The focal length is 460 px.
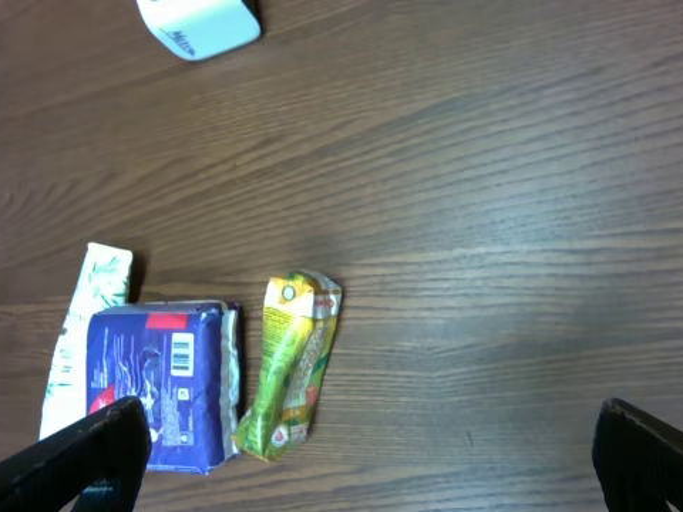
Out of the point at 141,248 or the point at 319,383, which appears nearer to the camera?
the point at 319,383

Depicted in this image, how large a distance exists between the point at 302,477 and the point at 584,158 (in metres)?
0.337

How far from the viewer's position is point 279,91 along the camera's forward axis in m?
0.419

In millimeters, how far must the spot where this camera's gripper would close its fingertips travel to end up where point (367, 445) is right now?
300

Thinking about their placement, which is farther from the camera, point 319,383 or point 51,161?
point 51,161

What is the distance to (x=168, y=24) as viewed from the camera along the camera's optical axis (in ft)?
1.313

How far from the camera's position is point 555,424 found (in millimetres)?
322

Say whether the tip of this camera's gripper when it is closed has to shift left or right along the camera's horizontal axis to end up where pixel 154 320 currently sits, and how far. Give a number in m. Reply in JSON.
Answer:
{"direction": "left", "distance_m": 0.156}

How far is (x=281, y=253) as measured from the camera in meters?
0.408

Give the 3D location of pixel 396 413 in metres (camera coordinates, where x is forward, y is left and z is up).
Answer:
(0.363, -0.044, -0.124)

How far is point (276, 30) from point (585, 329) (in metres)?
0.364

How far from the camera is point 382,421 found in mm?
367

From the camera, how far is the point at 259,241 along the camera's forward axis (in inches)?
16.40

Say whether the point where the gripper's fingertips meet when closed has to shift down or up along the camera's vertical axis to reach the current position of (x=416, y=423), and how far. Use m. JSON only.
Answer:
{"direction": "down", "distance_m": 0.096}

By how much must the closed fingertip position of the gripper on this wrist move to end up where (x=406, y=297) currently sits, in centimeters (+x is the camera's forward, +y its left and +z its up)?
(27.1, -4.7, 0.1)

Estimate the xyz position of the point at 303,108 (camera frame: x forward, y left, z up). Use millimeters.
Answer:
(409, 32, 130)

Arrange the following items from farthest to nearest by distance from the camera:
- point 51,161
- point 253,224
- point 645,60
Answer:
point 51,161, point 253,224, point 645,60

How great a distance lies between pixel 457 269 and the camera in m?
0.353

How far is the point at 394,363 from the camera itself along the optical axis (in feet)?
1.202

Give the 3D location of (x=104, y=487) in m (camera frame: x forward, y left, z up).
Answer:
(0.084, 0.042, -0.041)

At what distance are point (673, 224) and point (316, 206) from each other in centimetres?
26.8

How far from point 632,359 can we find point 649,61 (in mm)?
211

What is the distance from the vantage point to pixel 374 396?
0.371 metres

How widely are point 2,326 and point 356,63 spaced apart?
474mm

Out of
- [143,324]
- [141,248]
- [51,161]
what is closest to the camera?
[143,324]

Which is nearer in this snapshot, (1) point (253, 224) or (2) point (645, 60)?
(2) point (645, 60)

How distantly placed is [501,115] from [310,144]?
160mm
